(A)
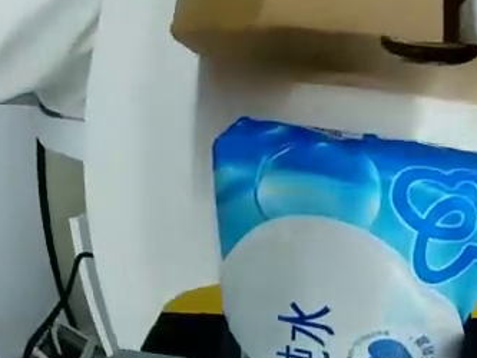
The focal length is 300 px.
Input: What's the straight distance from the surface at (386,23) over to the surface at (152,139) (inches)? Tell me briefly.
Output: It comes to 6.3 inches.
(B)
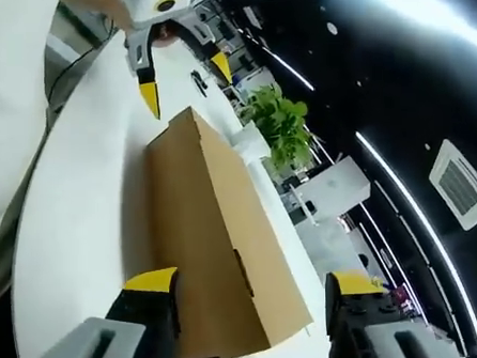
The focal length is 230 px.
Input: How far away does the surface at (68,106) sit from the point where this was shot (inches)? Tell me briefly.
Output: Depth: 7.8 inches.
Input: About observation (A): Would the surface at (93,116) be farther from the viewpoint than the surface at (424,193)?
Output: yes
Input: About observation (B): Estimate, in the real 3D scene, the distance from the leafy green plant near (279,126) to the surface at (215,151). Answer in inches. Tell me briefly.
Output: Estimated: 22.9 inches.
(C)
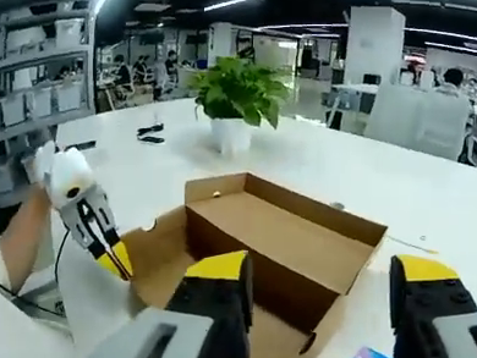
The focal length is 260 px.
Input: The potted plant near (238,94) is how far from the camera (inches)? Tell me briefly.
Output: Depth: 30.1 inches.
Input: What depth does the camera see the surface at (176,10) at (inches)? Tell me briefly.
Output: It's about 194.9 inches away.
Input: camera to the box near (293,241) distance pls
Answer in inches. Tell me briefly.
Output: About 14.2 inches from the camera.
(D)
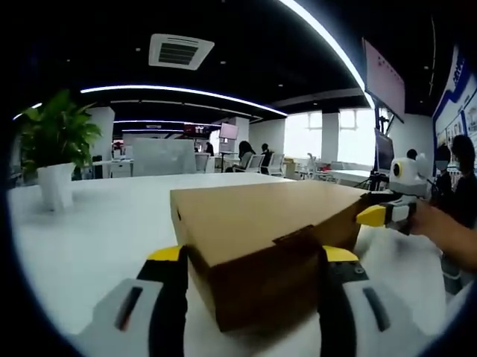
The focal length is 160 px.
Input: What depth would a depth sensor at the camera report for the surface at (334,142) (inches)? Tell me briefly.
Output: That's 169.7 inches.
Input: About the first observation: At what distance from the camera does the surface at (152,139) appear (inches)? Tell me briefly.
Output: It's 7.7 inches away.
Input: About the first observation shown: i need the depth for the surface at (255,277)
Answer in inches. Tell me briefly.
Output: About 2.9 inches from the camera.
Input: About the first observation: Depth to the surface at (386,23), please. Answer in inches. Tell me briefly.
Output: Looks like 5.3 inches.
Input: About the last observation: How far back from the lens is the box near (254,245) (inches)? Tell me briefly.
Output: Its depth is about 3.3 inches.
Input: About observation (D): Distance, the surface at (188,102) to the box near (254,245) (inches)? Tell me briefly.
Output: ~214.8 inches
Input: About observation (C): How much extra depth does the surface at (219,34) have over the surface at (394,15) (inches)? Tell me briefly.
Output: 58.2 inches, approximately.
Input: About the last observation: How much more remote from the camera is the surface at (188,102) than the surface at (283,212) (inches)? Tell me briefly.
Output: Estimated 168.7 inches.
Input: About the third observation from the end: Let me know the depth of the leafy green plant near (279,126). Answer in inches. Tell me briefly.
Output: I'd estimate 31.9 inches.
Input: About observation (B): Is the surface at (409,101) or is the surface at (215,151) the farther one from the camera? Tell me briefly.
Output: the surface at (409,101)
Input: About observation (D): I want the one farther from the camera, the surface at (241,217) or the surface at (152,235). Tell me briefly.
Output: The farther one is the surface at (152,235).
